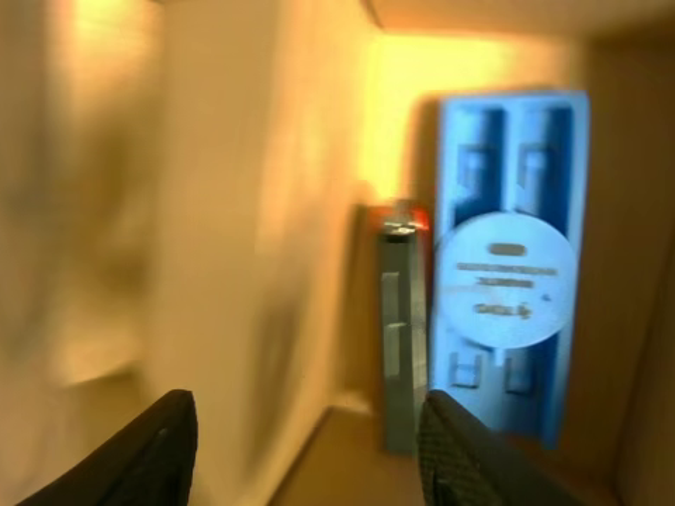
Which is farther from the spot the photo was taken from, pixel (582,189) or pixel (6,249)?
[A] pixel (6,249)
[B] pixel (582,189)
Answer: A
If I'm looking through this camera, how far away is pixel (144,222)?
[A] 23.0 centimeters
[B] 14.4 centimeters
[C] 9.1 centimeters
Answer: A
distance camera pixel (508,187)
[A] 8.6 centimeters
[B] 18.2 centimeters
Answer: B
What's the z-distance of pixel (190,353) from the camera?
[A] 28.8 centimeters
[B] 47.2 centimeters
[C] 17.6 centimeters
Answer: C
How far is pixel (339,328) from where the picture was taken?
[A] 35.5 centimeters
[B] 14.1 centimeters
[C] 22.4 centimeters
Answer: C
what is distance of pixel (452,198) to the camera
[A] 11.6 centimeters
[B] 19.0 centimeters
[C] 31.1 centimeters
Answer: B
